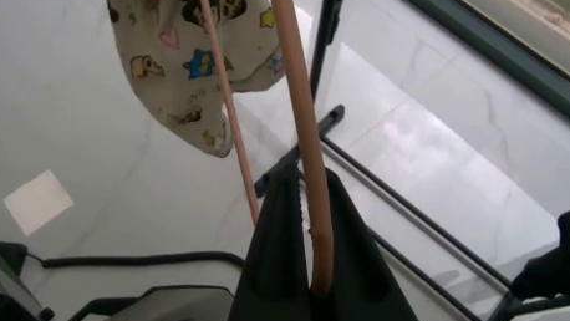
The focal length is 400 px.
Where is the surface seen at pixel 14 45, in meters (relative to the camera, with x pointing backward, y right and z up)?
(-1.163, -0.798, 0.339)

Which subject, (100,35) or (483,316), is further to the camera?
(100,35)

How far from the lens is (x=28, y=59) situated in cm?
114.6

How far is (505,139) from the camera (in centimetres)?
105.0

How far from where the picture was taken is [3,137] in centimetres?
104.1

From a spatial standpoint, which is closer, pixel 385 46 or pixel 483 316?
pixel 483 316

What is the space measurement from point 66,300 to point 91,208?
0.735 ft

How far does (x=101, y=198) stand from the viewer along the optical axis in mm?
987

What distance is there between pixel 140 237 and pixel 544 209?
3.177 feet

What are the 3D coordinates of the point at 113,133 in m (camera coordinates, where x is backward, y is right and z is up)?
(-1.061, -0.458, 0.071)

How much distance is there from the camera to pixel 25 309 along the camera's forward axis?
256mm

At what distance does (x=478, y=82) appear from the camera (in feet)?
3.704

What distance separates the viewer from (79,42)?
1.174 metres

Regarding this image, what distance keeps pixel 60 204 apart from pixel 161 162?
0.269 m

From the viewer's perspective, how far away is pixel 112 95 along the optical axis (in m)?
1.110

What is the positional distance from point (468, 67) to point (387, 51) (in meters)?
0.225

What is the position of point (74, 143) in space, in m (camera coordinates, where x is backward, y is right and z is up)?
(-1.045, -0.560, 0.045)

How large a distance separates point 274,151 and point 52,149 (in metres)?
0.583

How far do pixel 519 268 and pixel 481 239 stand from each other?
0.098 meters

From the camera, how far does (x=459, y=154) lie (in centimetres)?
103.3
